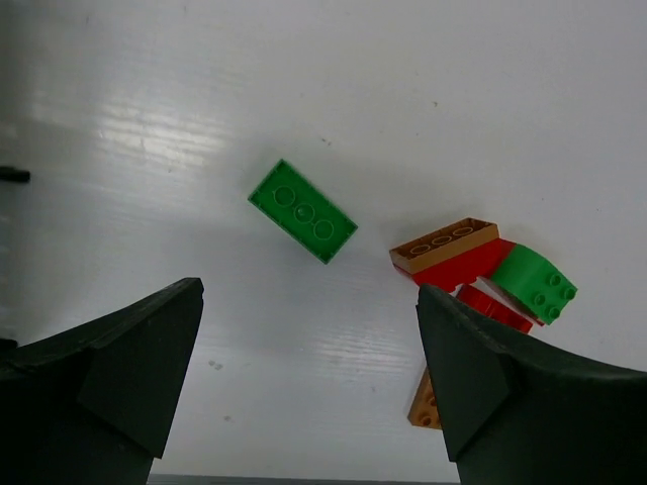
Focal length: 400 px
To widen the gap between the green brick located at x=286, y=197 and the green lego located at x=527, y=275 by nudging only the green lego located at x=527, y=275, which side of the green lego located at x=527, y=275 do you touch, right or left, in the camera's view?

left

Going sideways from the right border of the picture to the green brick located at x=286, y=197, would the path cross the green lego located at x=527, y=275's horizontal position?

yes

